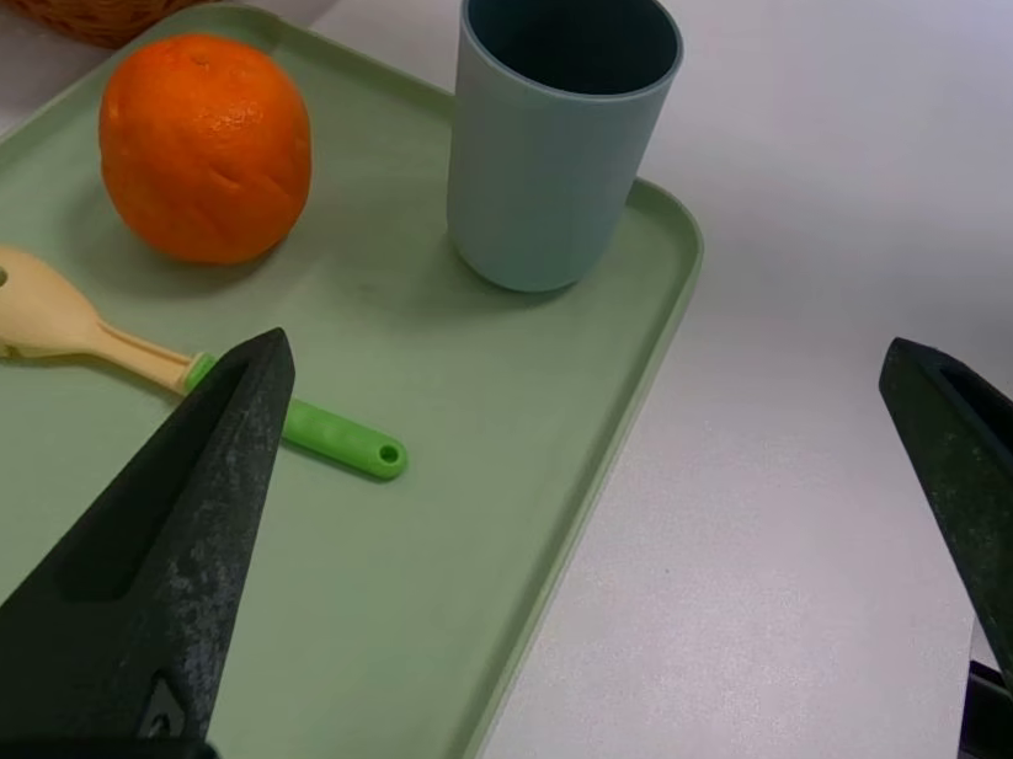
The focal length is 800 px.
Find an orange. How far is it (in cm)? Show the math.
Location: (204, 127)
Opposite edges: (204, 35), (204, 262)
Apparent size = 262 - 35 = 227 px
Real size ≈ 7.6 cm
Distance = focal length · real size / apparent size = 800 · 7.6 / 227 = 26.8 cm
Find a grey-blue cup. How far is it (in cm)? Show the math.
Location: (570, 44)
Opposite edges: (454, 118), (650, 134)
Apparent size = √((650 - 454)² + (134 - 118)²) = 197 px
Real size ≈ 6.5 cm
Distance = focal length · real size / apparent size = 800 · 6.5 / 197 = 26.4 cm
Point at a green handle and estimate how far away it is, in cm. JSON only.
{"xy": [319, 432], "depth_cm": 26.8}
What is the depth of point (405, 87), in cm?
37.2
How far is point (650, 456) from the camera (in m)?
0.29
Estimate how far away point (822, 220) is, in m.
0.38
